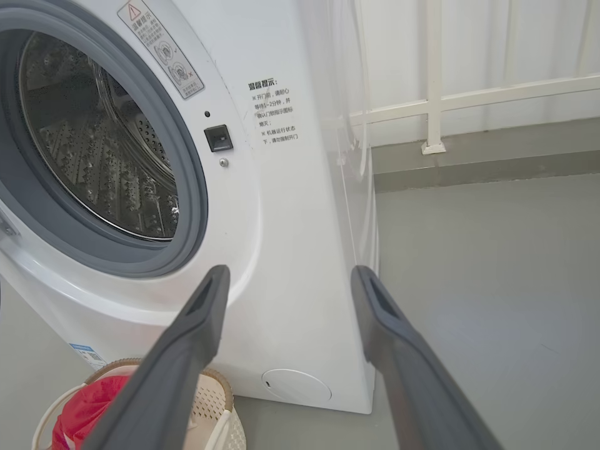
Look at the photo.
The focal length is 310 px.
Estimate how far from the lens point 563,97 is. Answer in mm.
804
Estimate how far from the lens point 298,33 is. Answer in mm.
176
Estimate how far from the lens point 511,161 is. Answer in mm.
779
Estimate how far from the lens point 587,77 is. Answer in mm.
736
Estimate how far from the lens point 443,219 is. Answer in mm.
747
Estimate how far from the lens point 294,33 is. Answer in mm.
176
